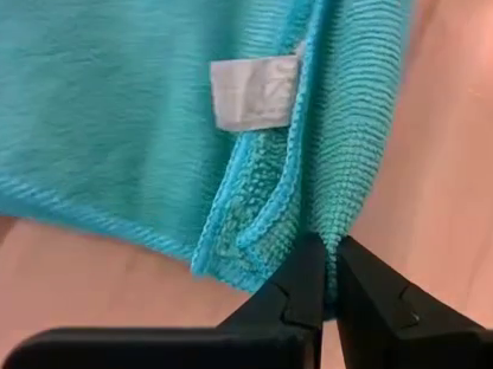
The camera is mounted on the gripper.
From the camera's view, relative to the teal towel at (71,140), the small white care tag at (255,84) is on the right.
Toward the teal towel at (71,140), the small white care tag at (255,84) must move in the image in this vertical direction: down.
